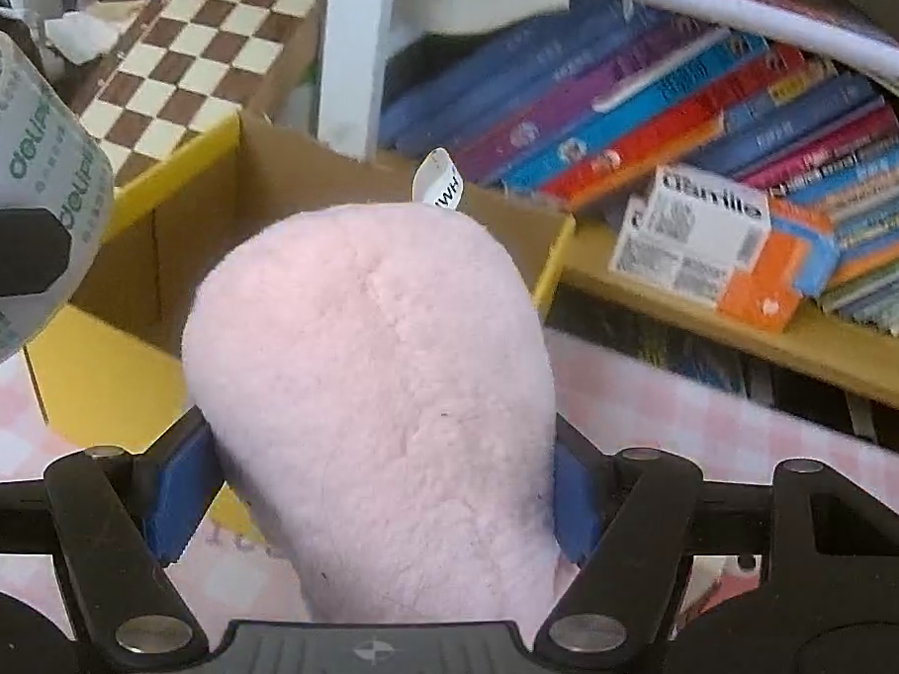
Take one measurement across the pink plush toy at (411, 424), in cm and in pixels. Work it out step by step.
Real span: about 5.5 cm
Endpoints: (215, 431), (554, 420)
Span in pixels = sqrt((554 - 215)^2 + (431 - 420)^2) = 339 px
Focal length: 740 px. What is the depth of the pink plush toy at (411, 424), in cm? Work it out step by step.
Distance from the camera = focal length * real span / span in pixels = 740 * 5.5 / 339 = 12.0 cm
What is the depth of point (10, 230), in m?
0.139
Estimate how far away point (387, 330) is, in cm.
11.5
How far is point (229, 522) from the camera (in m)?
0.360
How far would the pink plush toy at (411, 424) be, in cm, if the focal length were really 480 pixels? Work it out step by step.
Distance from the camera = focal length * real span / span in pixels = 480 * 5.5 / 339 = 7.8 cm
